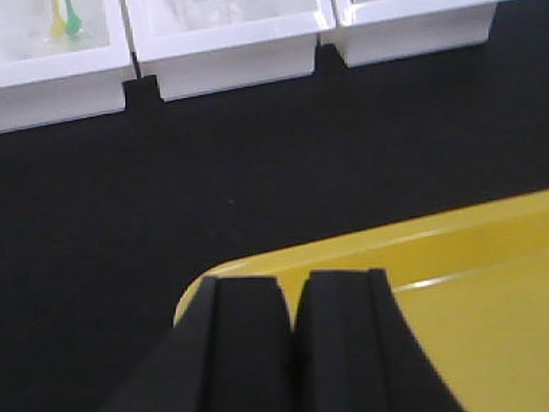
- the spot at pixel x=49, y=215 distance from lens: 0.49m.
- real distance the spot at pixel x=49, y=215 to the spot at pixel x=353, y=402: 0.44m.
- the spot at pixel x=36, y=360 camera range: 0.41m.
